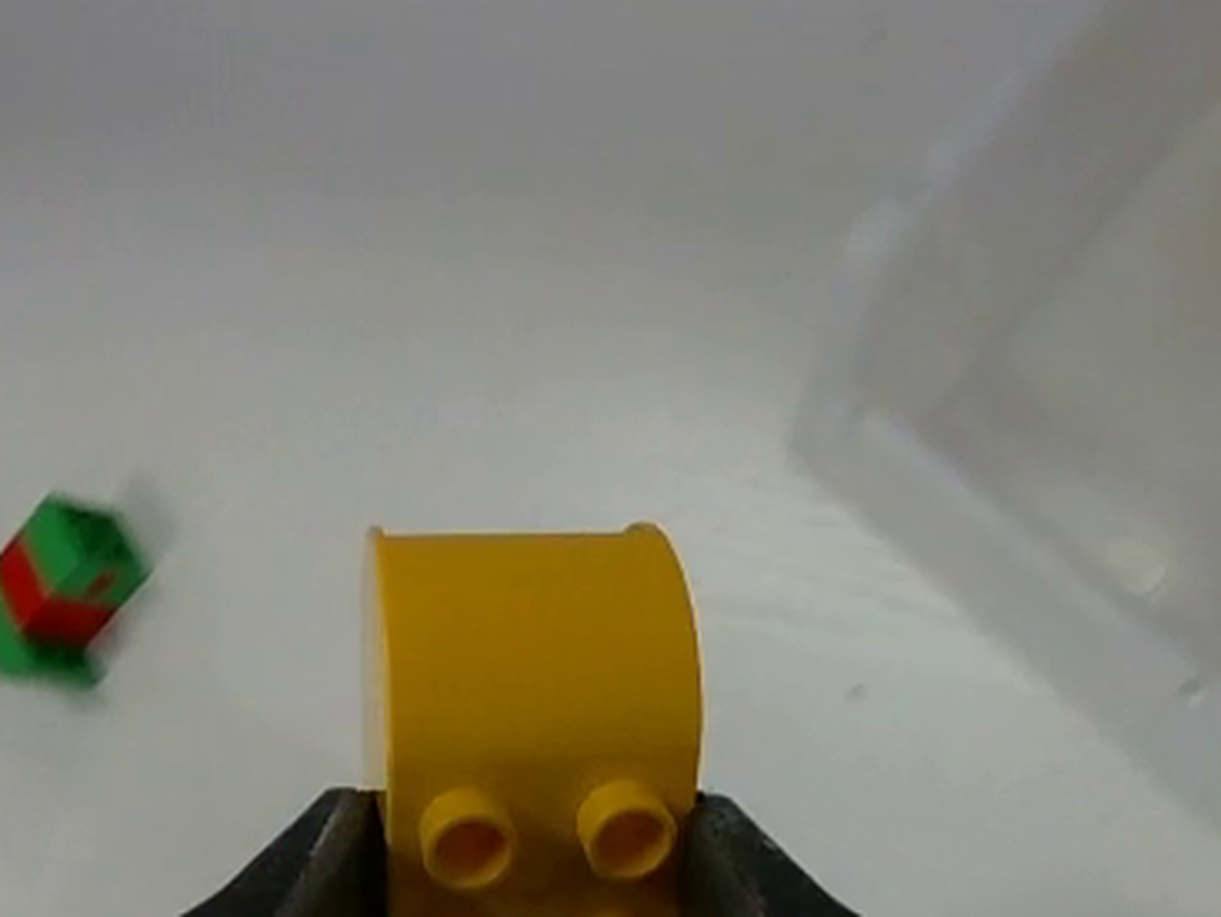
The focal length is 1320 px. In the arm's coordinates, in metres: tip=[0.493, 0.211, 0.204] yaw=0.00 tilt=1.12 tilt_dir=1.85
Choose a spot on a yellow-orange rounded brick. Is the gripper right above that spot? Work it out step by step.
Yellow-orange rounded brick: at (532, 675)
Going straight down, the gripper lands at: (525, 822)
Gap right in the image ≈ 0.012 m
Gap up in the image ≈ 0.013 m
Image right, in the arm's axes = (cos(yaw), sin(yaw)) = (cos(0.00), sin(0.00)) = (1.000, 0.000)
Image up, in the arm's axes = (-sin(yaw), cos(yaw)) = (0.000, 1.000)
Move = gap right × image right + gap up × image up = 0.012 × (1.000, 0.000) + 0.013 × (0.000, 1.000) = (0.012, 0.013) m
Goal = tip + move = (0.493, 0.211) + (0.012, 0.013) = (0.505, 0.224) m
Length of the move = √(0.012² + 0.013²) = 0.018 m
Lined up (within 0.02 m)? 0.018 < 0.02, so yes
